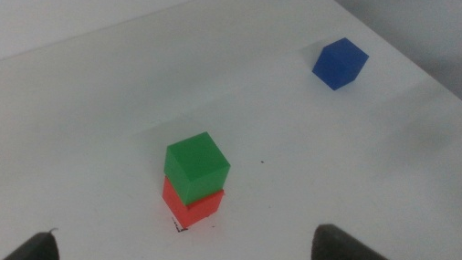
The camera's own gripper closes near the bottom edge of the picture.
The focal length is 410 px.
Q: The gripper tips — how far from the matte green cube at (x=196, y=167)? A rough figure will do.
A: about 30 centimeters
